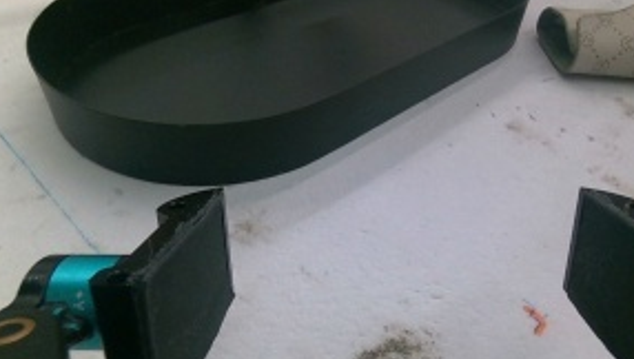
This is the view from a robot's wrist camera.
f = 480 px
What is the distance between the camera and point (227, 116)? I'd estimate 9.3in.
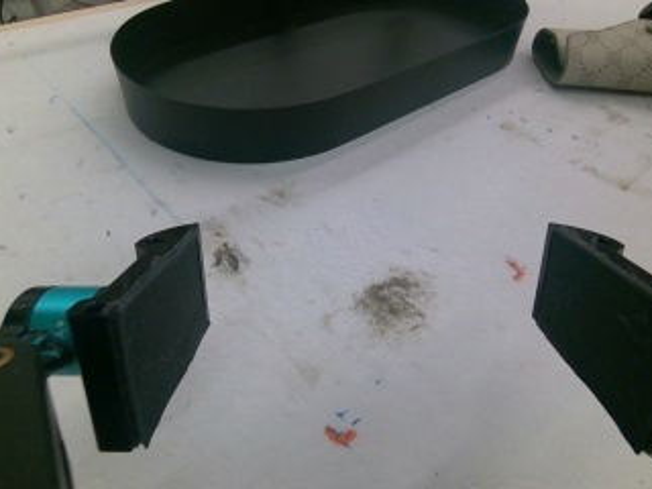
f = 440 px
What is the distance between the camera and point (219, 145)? I'd estimate 8.4in.
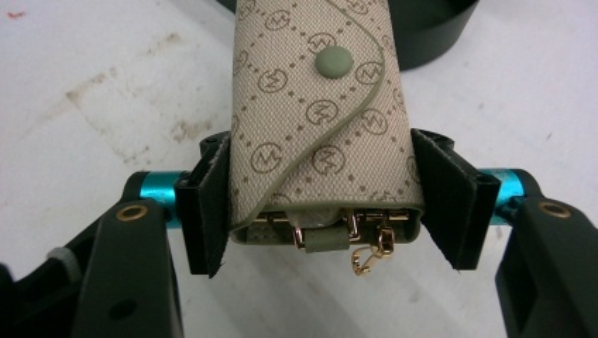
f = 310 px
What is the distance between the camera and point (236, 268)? I'd estimate 5.1in.
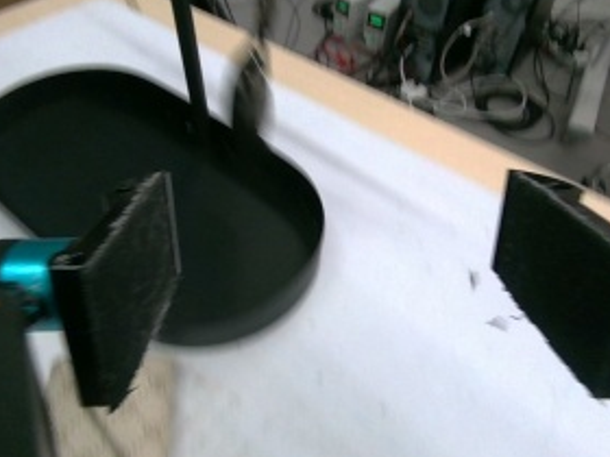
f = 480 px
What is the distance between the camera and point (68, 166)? I'd estimate 14.3in.
